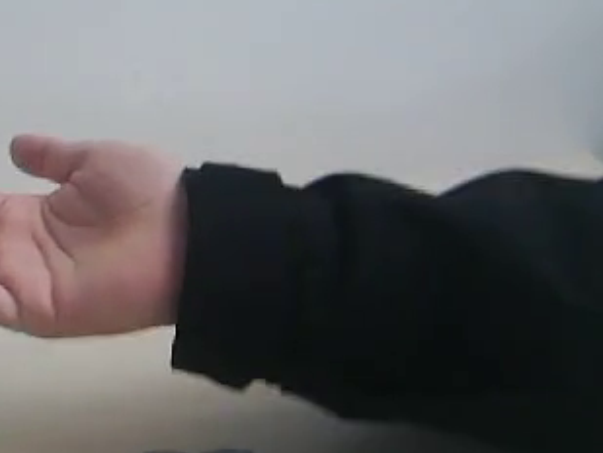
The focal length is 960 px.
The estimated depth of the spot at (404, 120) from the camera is 74cm.
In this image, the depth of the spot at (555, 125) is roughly 78cm.
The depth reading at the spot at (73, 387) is 50cm.
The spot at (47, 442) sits 46cm from the camera.
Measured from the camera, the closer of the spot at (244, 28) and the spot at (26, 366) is the spot at (26, 366).
